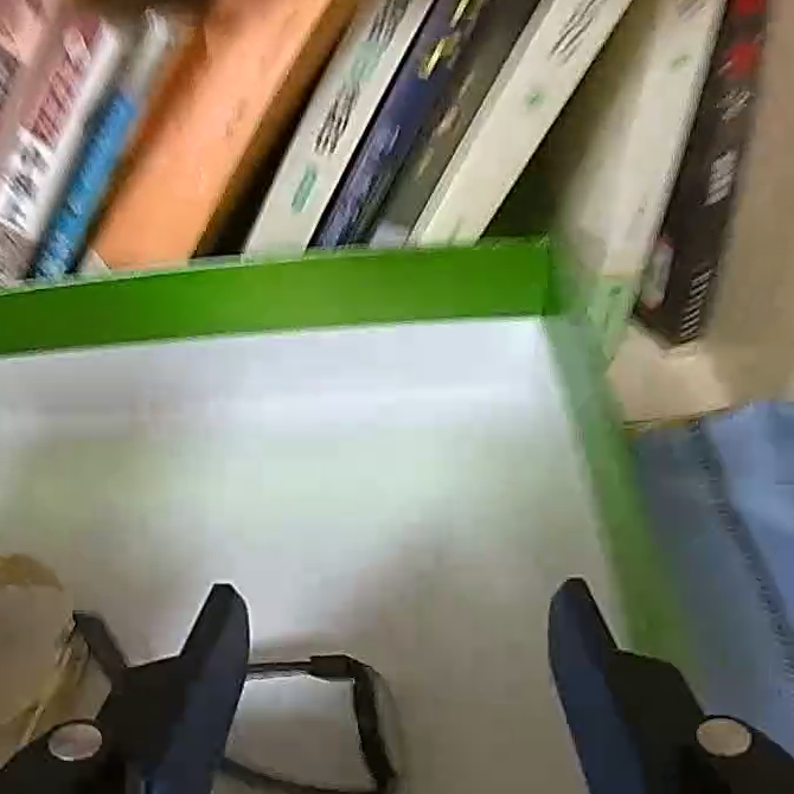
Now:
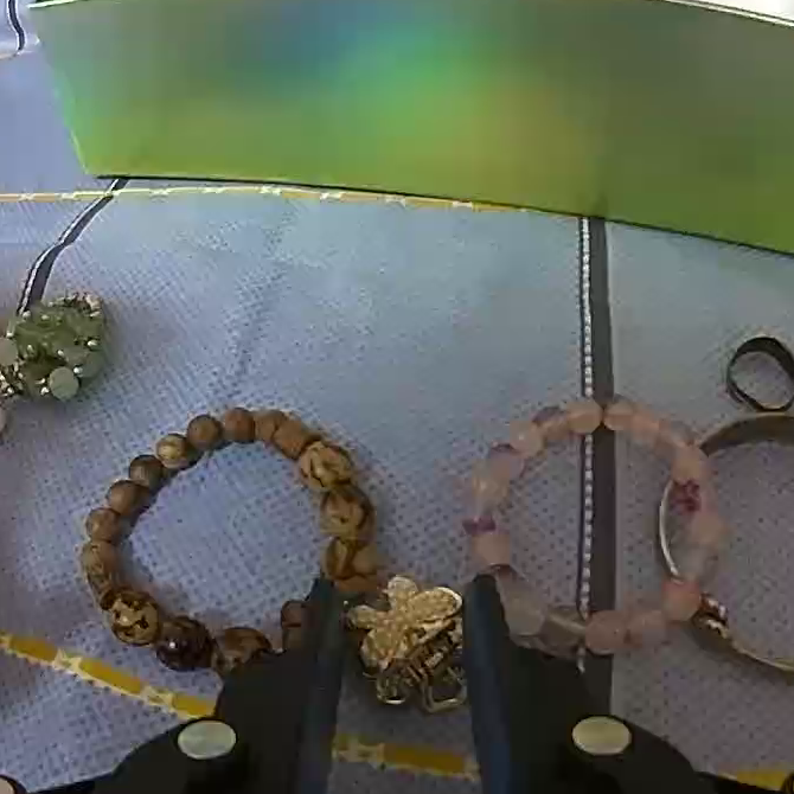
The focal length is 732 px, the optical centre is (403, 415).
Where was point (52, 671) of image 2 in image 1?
out of view
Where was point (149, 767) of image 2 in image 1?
on the gripper
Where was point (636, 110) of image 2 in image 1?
out of view
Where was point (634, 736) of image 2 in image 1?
on the gripper
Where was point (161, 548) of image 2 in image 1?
out of view
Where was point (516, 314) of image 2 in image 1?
out of view
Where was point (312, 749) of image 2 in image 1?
on the gripper
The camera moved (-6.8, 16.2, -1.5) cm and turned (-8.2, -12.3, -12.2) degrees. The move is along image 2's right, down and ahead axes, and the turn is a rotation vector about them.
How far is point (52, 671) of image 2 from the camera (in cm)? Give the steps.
In image 1: out of view, so can't triangulate
Depth ~ 13.1 cm
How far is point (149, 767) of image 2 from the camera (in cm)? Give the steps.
In image 1: it moves with the camera, so can't triangulate
Depth ~ 7.1 cm
